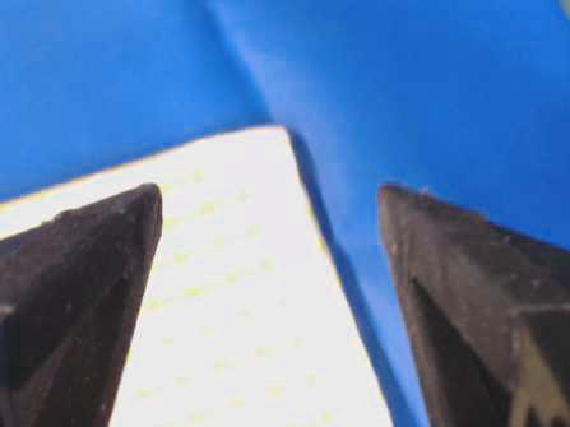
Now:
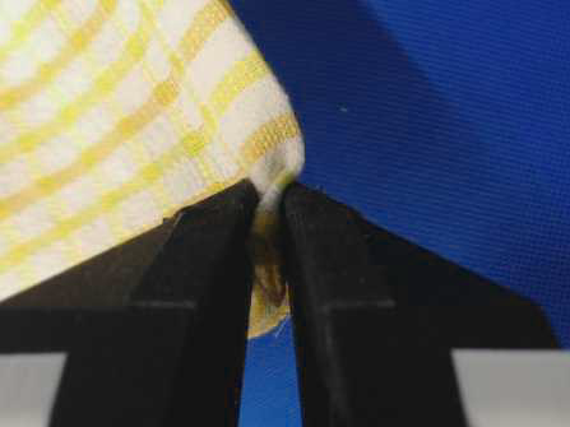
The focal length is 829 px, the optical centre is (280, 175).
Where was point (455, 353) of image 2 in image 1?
on the gripper
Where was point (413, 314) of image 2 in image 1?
on the gripper
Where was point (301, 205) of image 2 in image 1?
on the gripper
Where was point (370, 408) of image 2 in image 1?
on the gripper
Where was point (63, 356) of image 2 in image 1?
on the gripper
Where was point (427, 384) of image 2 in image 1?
on the gripper
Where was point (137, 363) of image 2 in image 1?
on the gripper
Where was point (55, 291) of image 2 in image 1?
on the gripper
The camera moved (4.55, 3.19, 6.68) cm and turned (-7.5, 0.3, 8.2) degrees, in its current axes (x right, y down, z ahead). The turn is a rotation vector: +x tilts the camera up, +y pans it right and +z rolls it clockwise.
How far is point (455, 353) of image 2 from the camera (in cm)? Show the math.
In image 1: it moves with the camera, so can't triangulate
Estimated depth ≈ 7.9 cm
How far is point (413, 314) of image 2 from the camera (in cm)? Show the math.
In image 1: it moves with the camera, so can't triangulate
Estimated depth ≈ 8.7 cm
